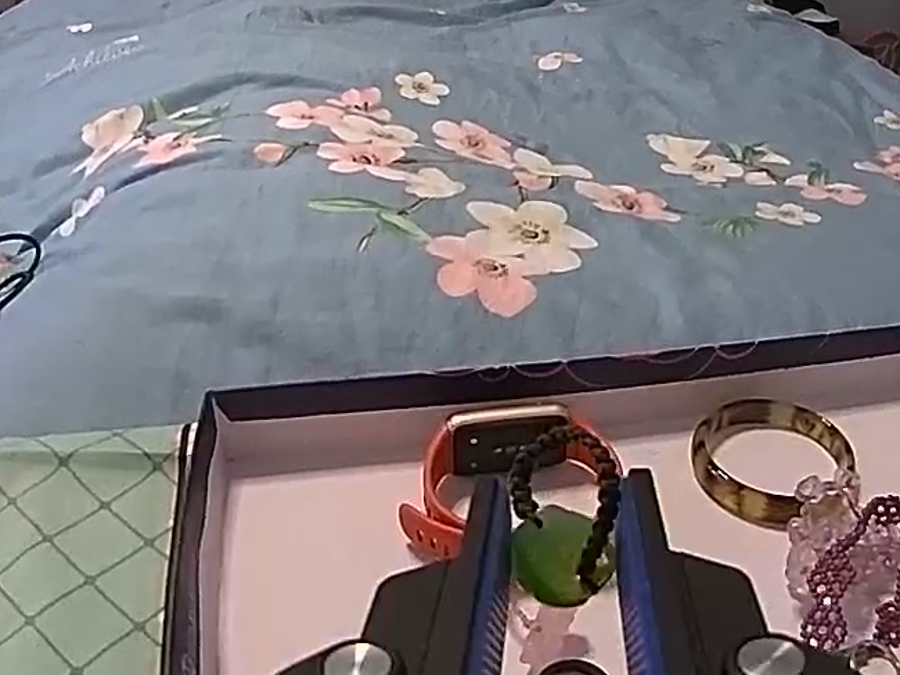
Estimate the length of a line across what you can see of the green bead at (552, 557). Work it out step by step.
Physical size ≈ 1.6 cm
Endpoints: (550, 506), (554, 606)
Size in the image = √((554 − 550)² + (606 − 506)²) = 100 px
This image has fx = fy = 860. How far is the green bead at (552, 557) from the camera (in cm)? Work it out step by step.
Depth = focal length × physical size ÷ size in the image = 860 × 1.6 ÷ 100 = 13.8 cm
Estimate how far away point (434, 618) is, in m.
0.09
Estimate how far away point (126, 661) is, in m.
0.21
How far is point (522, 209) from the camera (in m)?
0.63
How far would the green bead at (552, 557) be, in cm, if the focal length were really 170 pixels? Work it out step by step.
Depth = focal length × physical size ÷ size in the image = 170 × 1.6 ÷ 100 = 2.7 cm
